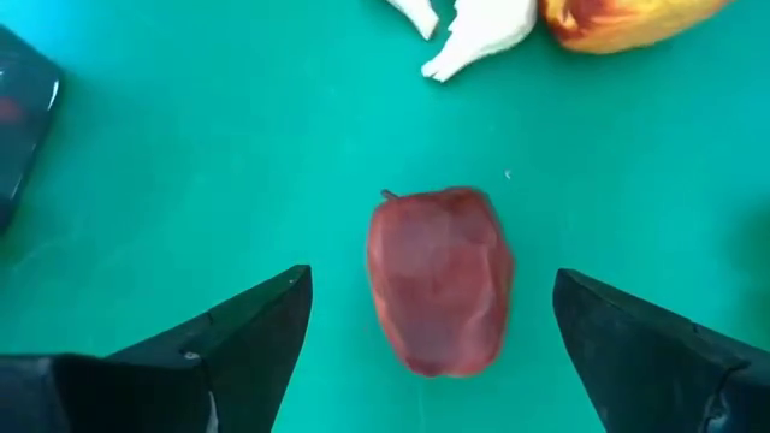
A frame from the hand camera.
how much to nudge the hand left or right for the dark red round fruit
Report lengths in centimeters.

1.0 centimetres to the right

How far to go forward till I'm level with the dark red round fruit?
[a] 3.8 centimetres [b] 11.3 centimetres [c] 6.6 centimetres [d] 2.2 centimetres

a

